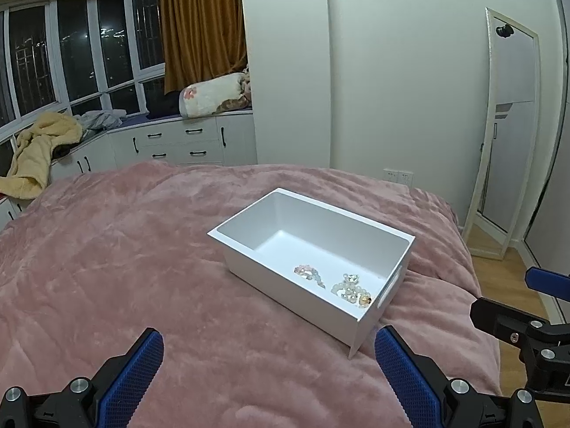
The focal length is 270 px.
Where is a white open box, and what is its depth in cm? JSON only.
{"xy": [404, 245], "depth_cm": 37.7}
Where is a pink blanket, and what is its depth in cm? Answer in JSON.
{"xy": [89, 269], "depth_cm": 50.9}
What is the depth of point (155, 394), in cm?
32.3
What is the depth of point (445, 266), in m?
0.42
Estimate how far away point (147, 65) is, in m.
1.90
